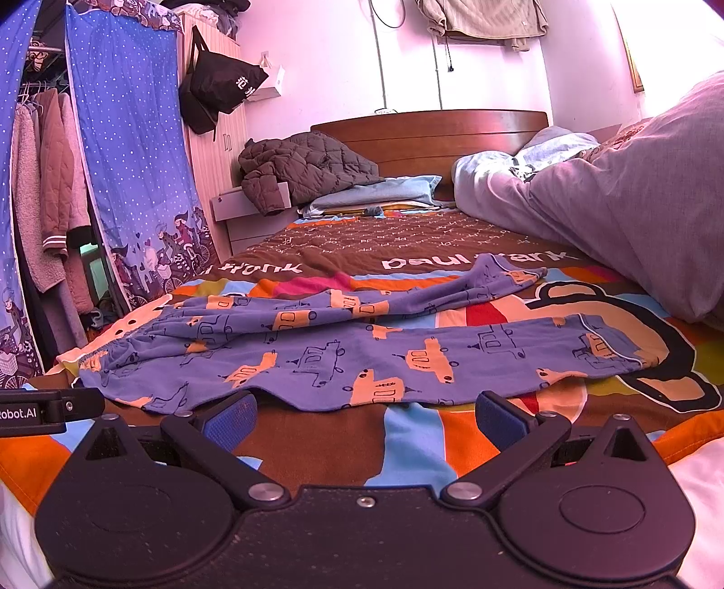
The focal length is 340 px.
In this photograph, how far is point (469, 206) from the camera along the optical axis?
1.19 meters

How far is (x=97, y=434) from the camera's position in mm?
64

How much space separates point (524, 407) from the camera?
0.23m

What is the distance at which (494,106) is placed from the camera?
1717 millimetres

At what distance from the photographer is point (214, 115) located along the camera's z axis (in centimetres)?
133.0

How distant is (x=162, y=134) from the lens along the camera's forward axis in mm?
1033

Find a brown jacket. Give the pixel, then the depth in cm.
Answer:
[307, 170], 150.8 cm

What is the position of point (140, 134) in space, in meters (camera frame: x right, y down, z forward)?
(-0.846, -0.668, 0.930)

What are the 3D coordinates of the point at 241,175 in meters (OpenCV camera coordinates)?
(-0.758, -0.832, 1.838)

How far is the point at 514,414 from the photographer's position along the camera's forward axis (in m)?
0.10

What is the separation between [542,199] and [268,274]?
657 mm

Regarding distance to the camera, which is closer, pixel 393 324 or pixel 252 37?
pixel 393 324

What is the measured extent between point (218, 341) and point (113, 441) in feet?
1.07

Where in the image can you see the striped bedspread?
(407, 435)

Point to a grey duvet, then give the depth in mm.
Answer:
[634, 217], 346 mm

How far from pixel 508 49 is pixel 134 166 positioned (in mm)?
2178

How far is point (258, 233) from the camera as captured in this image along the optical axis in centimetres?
166.6

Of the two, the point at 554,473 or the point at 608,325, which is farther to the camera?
the point at 608,325

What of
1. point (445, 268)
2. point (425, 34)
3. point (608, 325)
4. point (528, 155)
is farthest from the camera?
point (425, 34)

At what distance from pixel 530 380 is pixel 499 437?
0.573 ft
